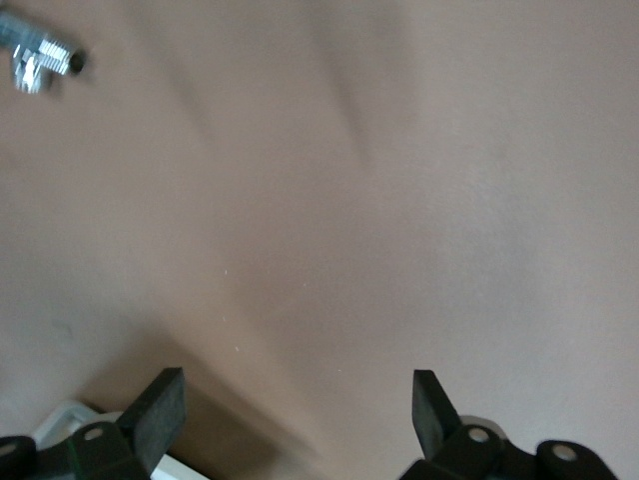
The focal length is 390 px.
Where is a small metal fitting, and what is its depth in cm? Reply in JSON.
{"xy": [35, 56], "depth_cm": 22.9}
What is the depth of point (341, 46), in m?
0.213
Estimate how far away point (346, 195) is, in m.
0.258
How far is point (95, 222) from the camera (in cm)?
30.5
